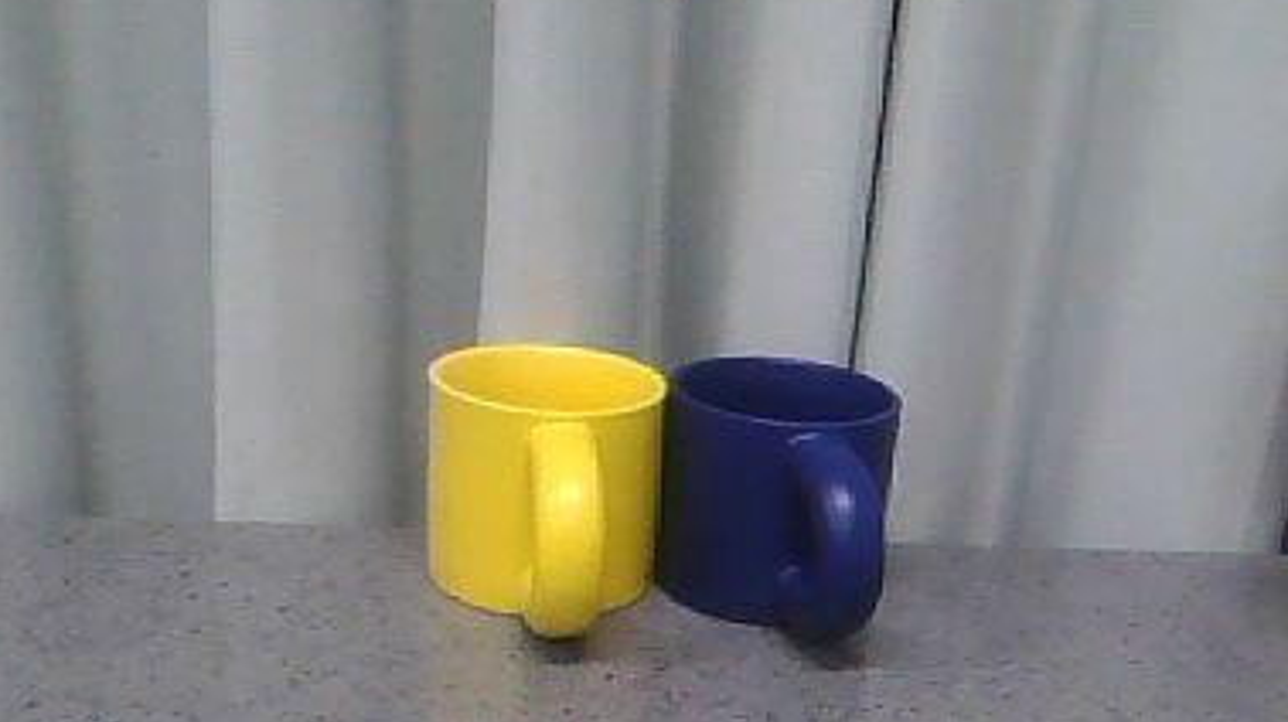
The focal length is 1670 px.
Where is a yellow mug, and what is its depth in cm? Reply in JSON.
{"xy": [546, 430], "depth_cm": 57.5}
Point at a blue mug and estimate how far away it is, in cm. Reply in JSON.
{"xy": [782, 444], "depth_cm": 58.9}
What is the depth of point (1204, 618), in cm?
67.0
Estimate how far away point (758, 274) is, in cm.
66.8
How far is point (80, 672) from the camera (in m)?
0.542
